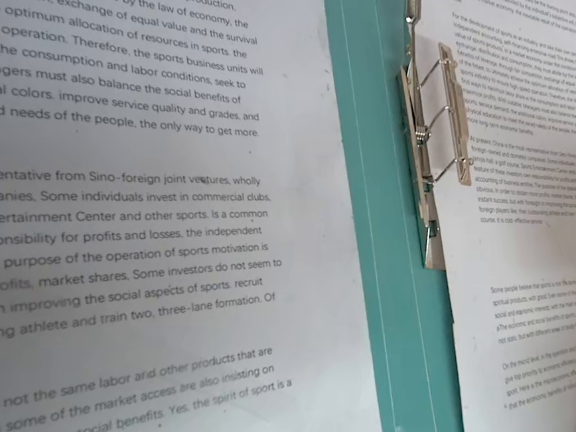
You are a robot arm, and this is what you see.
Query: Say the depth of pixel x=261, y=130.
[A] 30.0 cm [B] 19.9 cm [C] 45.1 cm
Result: B
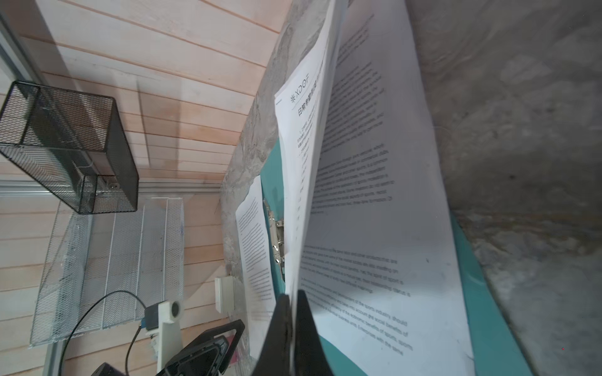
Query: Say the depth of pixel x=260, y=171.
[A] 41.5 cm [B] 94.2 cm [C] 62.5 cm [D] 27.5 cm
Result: A
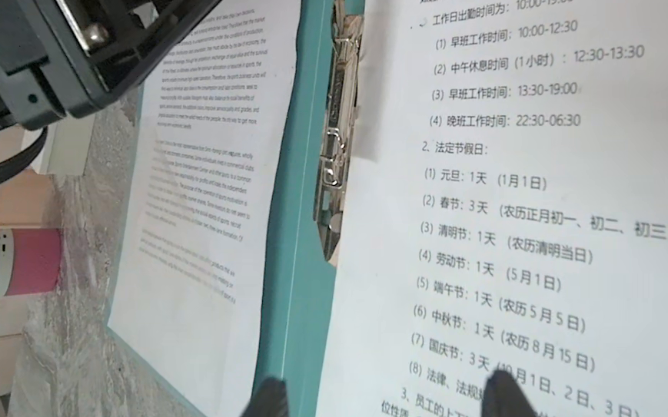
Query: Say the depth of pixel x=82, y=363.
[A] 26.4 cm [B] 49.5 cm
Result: B
